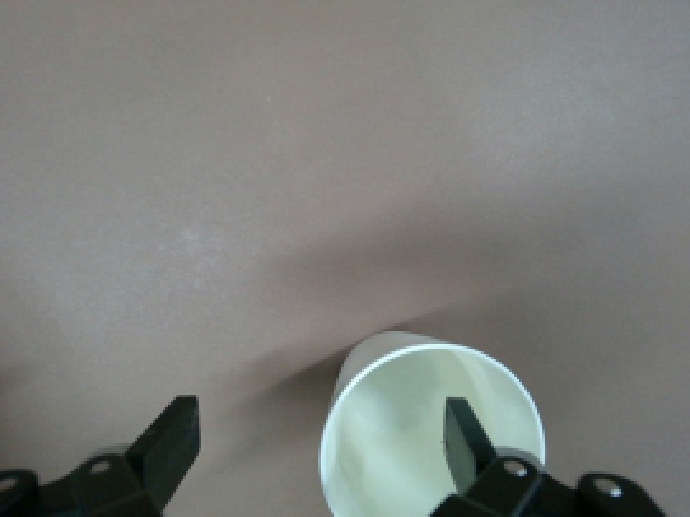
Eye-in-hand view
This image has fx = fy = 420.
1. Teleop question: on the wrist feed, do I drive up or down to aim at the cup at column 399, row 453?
down
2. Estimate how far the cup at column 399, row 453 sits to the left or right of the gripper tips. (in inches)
right by 1.4 inches
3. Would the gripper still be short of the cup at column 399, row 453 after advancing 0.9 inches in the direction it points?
yep
